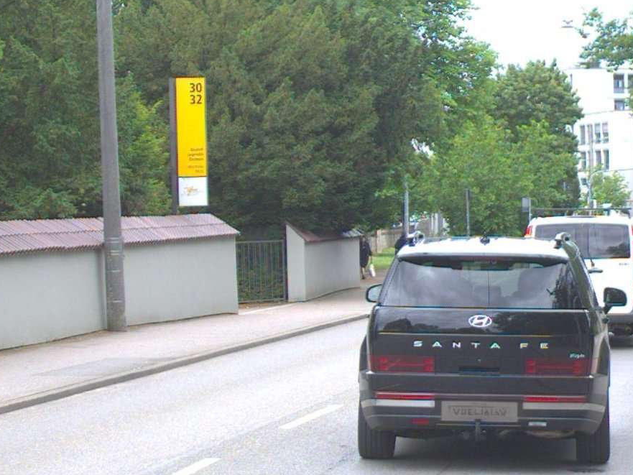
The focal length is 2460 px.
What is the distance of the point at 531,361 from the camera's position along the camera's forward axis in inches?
676

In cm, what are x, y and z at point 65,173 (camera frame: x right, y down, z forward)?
(-449, -113, 4435)

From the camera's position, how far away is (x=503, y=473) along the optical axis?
59.5 feet

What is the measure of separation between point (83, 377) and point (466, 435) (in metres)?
13.7

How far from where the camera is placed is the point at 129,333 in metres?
41.8

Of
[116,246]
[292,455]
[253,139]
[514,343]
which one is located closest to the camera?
[514,343]

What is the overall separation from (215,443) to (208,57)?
41.7 m

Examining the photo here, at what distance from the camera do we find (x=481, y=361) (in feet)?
56.5

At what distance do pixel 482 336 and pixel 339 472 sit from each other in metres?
1.70

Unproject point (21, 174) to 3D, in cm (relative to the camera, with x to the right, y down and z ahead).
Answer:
(-516, -109, 4349)

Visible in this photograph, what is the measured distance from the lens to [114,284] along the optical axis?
4160cm

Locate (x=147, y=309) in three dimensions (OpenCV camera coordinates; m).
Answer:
(-2.86, 1.22, 41.95)

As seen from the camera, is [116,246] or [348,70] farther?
[348,70]

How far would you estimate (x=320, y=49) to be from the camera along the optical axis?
61.0m

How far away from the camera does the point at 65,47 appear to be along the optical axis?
44.9m

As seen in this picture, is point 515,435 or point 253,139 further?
point 253,139

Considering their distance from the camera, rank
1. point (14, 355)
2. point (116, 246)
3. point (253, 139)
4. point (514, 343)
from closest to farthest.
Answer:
point (514, 343), point (14, 355), point (116, 246), point (253, 139)

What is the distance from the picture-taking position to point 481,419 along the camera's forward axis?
17.3 metres

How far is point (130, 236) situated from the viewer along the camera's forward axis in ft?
137

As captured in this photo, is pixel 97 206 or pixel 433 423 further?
pixel 97 206

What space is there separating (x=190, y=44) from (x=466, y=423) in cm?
4549

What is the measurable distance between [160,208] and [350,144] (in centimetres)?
1303

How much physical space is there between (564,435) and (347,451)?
2.89 meters
